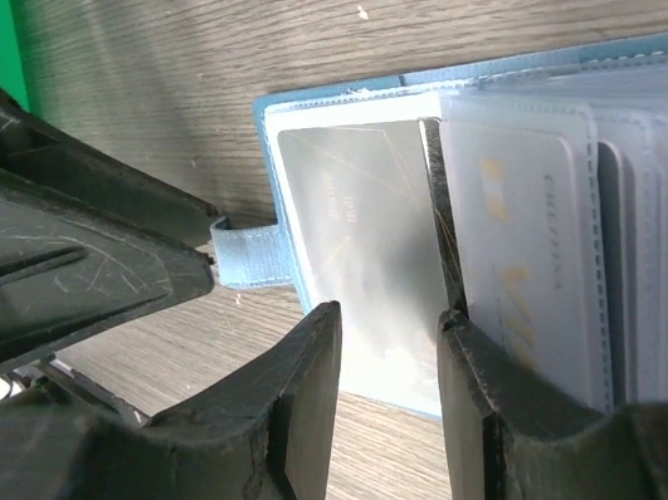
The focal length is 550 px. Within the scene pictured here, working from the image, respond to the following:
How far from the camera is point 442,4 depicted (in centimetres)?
12.0

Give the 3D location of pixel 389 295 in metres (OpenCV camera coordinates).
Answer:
(0.016, 0.013, 0.157)

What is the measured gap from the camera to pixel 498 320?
4.71 inches

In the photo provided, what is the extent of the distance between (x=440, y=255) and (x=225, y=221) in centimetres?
10.0

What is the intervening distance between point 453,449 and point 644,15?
9.0 centimetres

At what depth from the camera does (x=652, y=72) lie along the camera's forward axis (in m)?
0.09

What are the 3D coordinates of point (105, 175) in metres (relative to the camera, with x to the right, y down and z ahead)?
(-0.079, -0.026, 0.200)

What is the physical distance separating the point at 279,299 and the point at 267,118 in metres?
0.07

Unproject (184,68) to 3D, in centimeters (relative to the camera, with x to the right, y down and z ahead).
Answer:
(-5.2, -6.4, 19.8)

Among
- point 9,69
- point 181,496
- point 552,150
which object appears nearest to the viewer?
point 181,496

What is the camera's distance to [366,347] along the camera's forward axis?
17.1 centimetres

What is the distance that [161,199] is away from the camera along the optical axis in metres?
0.20

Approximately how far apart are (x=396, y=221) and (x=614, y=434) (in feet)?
0.36

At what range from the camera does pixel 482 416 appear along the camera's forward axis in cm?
7.4

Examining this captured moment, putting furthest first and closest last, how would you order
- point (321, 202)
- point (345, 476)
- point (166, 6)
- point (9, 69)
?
point (9, 69) > point (345, 476) > point (166, 6) > point (321, 202)

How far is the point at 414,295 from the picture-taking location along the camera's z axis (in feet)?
0.49

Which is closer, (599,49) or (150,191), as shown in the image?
(599,49)

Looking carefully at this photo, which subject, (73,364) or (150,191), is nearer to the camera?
(150,191)

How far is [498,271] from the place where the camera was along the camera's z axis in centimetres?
11.4

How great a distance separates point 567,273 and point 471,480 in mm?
42

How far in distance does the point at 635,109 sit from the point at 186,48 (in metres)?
0.15

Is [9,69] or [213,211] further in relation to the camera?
[9,69]

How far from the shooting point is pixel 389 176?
0.465 ft
